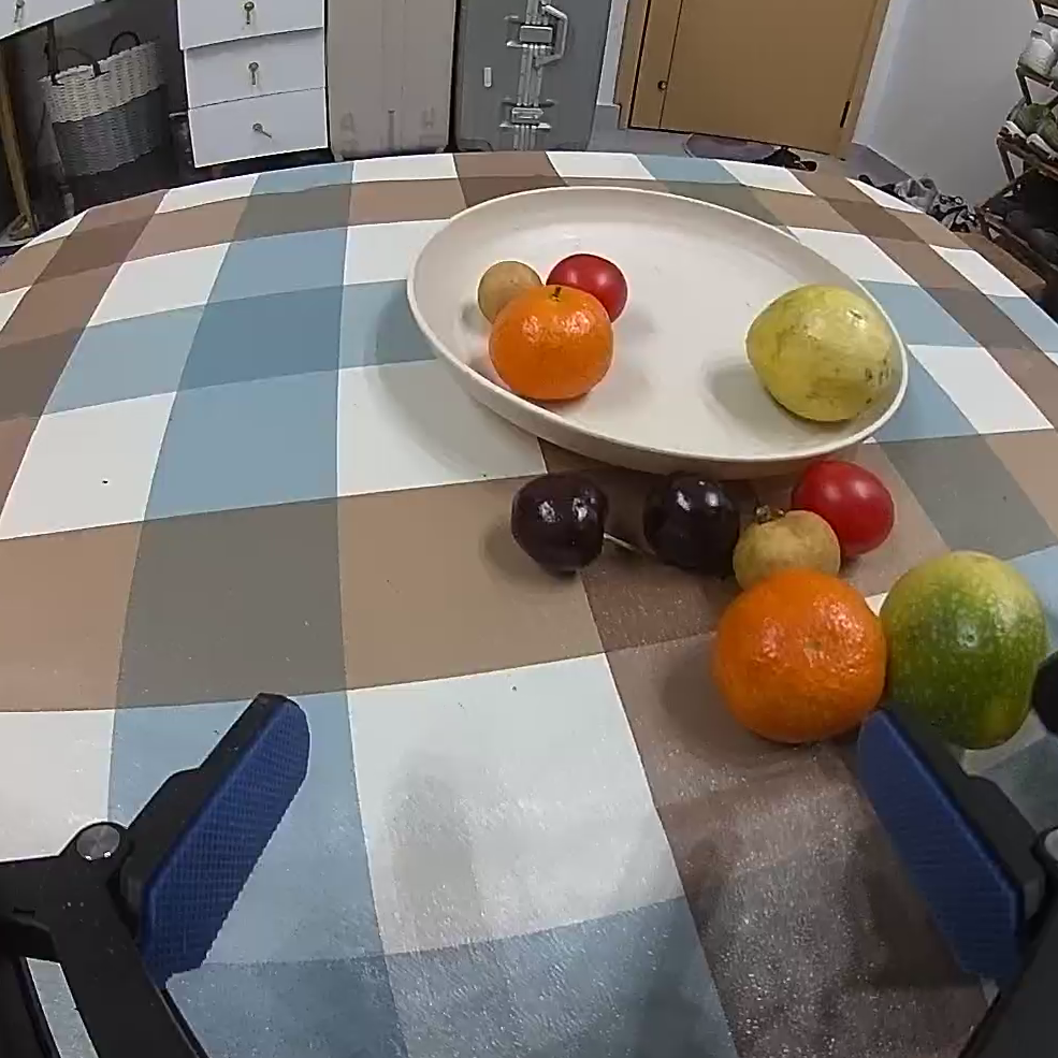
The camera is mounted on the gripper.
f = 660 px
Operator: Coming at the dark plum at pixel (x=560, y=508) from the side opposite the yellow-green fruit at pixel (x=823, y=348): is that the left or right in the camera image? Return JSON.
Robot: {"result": "left"}
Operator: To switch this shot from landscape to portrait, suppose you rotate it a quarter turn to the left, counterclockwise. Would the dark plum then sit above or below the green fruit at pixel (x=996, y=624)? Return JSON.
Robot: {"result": "below"}
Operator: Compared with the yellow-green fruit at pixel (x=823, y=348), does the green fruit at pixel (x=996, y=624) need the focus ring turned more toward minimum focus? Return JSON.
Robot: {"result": "yes"}
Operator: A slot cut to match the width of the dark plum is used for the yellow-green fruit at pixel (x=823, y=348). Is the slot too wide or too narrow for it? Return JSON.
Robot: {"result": "too narrow"}
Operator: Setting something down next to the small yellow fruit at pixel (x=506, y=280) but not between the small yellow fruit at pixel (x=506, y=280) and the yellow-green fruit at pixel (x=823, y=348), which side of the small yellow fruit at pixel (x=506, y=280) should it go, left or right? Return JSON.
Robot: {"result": "left"}
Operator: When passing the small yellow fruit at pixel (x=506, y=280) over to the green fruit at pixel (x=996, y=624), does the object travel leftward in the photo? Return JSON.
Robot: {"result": "no"}
